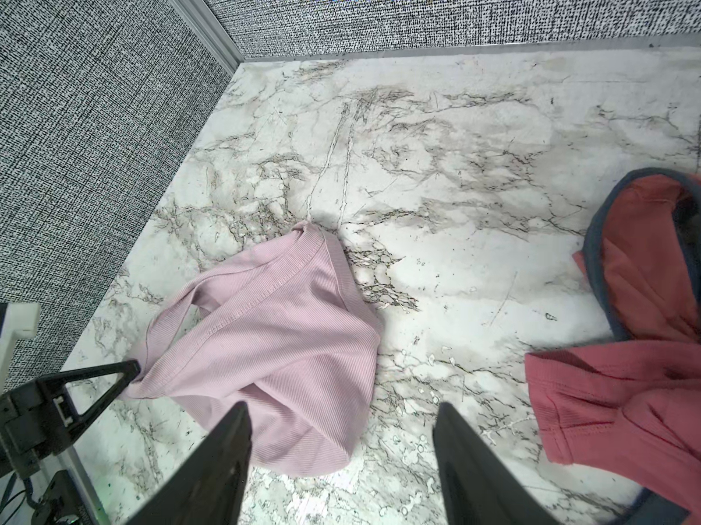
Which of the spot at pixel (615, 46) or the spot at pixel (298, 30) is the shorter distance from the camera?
The spot at pixel (615, 46).

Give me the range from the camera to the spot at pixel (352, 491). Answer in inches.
Approximately 10.9 inches.

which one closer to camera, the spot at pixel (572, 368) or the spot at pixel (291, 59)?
The spot at pixel (572, 368).

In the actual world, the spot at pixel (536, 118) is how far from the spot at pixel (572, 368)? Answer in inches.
Approximately 9.5 inches.

